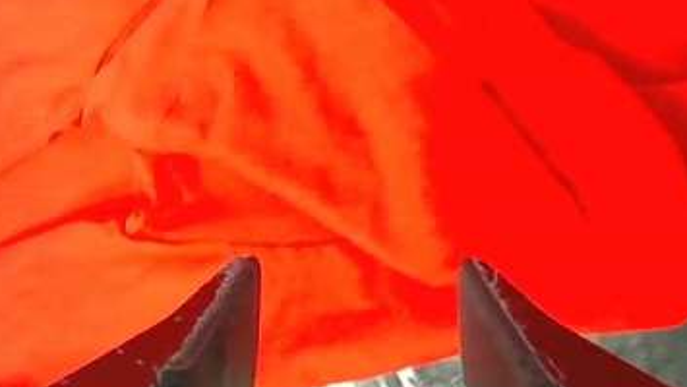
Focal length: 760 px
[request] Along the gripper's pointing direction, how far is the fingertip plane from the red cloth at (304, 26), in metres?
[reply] 0.129 metres ahead.
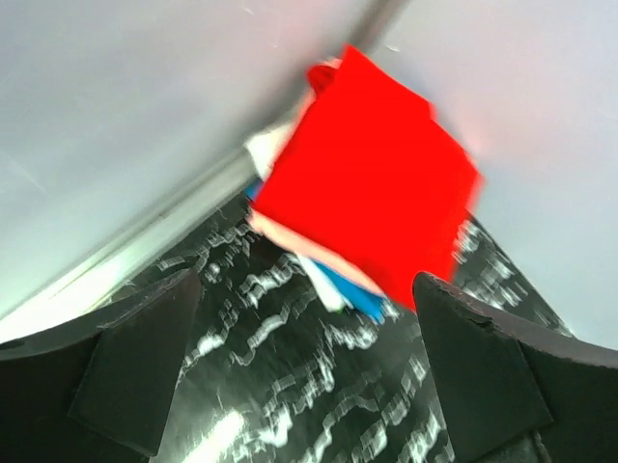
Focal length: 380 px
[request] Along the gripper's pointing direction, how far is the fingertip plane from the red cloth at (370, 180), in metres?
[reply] 0.228 metres ahead.
